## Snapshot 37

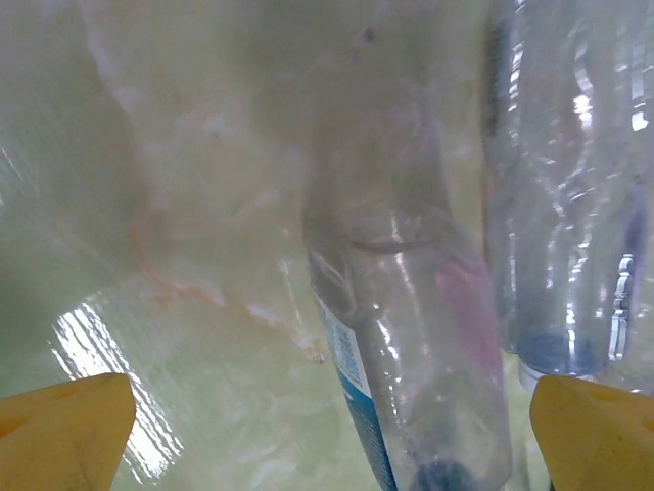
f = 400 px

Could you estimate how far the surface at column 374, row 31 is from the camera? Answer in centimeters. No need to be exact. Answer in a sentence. I'd estimate 14 cm.
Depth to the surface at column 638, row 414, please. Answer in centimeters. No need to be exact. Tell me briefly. Close to 7 cm.
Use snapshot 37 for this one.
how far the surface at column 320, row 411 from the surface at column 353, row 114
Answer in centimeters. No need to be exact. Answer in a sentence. I get 13 cm.
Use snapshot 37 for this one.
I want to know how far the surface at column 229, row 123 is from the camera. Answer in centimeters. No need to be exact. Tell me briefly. 13 cm, roughly.
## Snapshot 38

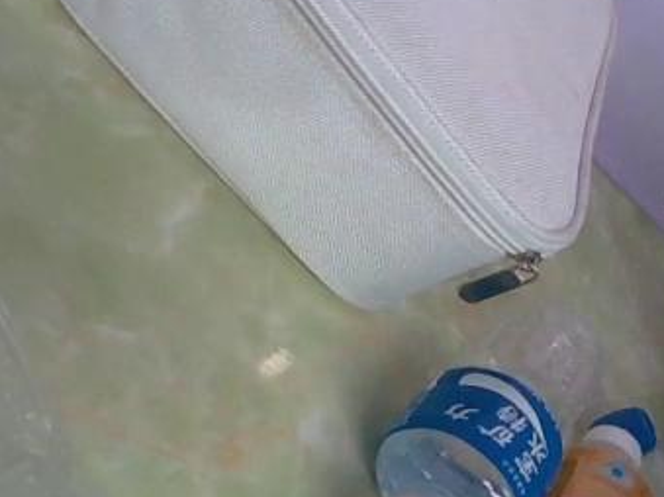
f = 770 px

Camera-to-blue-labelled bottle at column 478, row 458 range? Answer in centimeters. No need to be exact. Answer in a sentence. The depth is 28 cm.
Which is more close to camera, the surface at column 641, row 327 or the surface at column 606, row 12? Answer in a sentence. It looks like the surface at column 606, row 12 is nearer.
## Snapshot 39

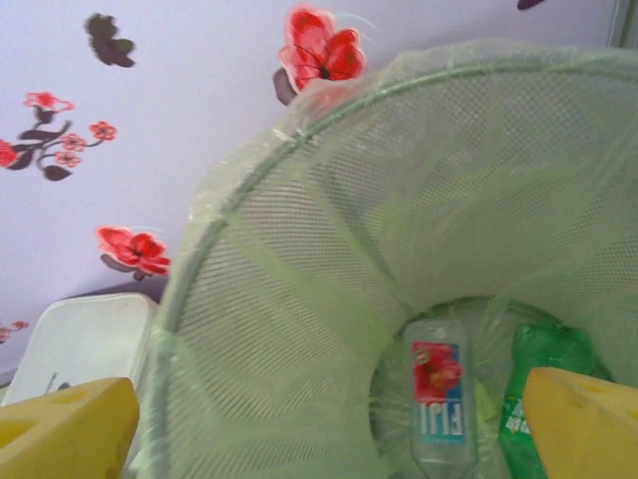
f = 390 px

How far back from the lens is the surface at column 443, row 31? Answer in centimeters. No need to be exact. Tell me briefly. About 34 cm from the camera.
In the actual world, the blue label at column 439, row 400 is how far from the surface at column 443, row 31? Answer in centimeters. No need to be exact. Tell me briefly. Around 34 cm, point to point.
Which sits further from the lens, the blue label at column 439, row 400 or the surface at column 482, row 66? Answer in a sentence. The blue label at column 439, row 400, it's more distant.
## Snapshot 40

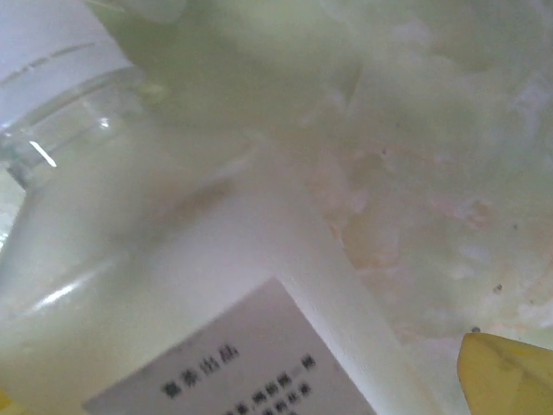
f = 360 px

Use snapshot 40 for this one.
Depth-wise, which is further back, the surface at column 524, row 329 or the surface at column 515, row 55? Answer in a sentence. The surface at column 524, row 329 is further away.
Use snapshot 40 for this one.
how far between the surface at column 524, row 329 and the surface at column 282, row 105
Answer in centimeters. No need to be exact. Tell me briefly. Looks like 13 cm.
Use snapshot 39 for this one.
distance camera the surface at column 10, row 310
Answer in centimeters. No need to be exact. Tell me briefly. Somewhere near 56 cm.
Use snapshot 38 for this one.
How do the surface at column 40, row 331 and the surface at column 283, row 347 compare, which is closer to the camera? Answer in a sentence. Pretty sure it's the surface at column 40, row 331.
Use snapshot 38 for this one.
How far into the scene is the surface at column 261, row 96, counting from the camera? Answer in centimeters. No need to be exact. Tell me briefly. Roughly 27 cm from the viewpoint.
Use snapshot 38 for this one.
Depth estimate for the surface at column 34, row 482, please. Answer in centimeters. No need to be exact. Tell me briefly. Roughly 16 cm from the viewpoint.
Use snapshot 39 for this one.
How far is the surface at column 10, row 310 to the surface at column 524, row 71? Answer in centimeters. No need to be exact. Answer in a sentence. I get 69 cm.
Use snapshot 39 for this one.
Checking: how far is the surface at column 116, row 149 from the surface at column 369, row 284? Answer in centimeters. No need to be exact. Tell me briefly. Around 28 cm, point to point.
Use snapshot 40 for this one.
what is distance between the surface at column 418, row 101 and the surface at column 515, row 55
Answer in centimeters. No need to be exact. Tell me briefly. ~3 cm
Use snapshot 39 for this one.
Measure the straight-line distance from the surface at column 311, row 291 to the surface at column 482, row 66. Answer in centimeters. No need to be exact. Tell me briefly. About 17 cm apart.
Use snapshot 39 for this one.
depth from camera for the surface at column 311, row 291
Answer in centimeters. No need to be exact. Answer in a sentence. I'd estimate 28 cm.
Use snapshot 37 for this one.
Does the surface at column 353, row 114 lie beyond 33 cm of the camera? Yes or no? no
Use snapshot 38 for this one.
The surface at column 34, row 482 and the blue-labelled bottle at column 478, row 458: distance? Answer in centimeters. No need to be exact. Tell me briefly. 17 cm
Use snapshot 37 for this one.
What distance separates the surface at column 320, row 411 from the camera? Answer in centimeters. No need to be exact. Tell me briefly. About 18 cm from the camera.
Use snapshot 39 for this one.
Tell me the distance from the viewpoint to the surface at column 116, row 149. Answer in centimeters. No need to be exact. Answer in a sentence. The depth is 38 cm.
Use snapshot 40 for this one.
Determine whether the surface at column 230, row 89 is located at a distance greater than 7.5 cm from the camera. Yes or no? yes
